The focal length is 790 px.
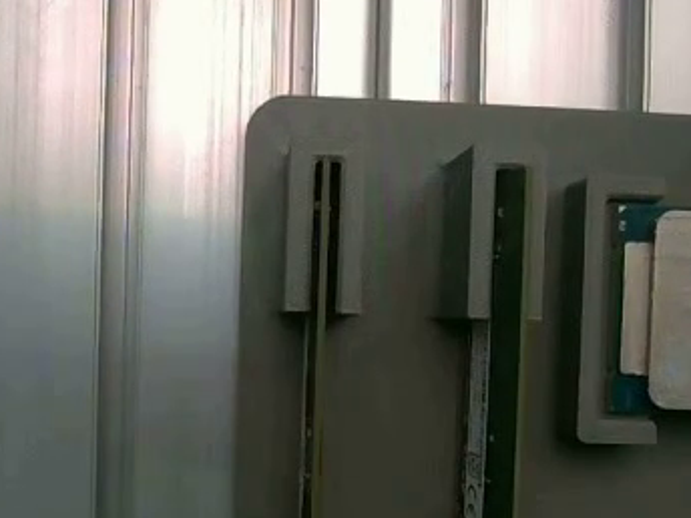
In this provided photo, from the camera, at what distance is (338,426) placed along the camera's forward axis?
0.579ft

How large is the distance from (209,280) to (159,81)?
0.157 ft

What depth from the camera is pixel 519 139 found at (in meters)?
0.188

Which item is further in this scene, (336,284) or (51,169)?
(51,169)

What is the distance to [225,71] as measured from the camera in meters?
0.187

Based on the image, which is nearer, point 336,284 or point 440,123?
point 336,284

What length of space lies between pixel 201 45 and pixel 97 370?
0.261 ft

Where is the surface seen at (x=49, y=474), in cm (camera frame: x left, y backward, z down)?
(6.8, -17.4, 5.0)

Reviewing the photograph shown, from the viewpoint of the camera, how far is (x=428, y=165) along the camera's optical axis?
0.185 meters

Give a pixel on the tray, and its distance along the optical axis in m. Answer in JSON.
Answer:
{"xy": [404, 498], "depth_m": 0.177}

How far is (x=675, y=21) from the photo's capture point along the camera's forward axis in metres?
0.202

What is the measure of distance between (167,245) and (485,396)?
0.256ft

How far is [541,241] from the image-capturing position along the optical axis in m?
0.162

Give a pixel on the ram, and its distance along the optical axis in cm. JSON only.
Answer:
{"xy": [314, 354], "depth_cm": 16.4}

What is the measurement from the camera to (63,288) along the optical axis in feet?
0.584

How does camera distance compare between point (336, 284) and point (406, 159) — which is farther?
point (406, 159)

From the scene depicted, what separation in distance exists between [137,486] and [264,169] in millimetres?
79

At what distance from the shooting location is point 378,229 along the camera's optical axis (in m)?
0.182

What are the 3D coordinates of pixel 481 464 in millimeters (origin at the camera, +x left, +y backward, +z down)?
(-28, -166, 43)
